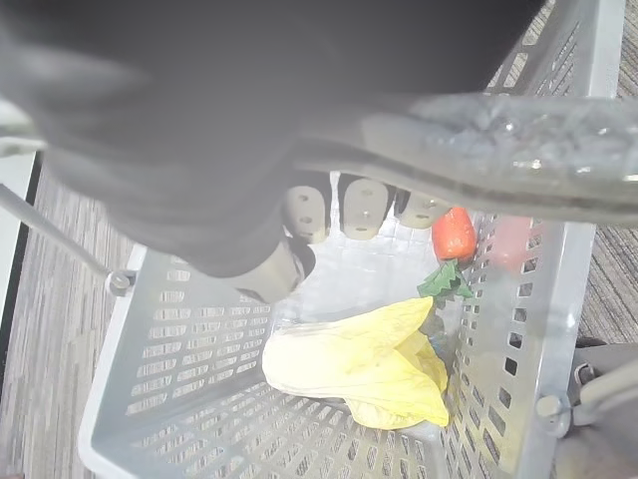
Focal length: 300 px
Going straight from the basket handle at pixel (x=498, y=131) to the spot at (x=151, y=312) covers 27 cm.
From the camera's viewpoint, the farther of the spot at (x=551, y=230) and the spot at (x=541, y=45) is the spot at (x=541, y=45).
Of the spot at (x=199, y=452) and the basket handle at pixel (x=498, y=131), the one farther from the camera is the spot at (x=199, y=452).
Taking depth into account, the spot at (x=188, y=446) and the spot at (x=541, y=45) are 40 cm apart.
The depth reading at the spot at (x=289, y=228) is 10 cm.
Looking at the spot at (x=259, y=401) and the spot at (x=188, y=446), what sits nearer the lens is the spot at (x=188, y=446).
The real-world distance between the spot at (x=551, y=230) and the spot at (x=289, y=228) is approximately 14 cm.
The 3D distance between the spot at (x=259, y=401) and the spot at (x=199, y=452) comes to 9 cm.
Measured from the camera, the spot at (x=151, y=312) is 25 cm away.
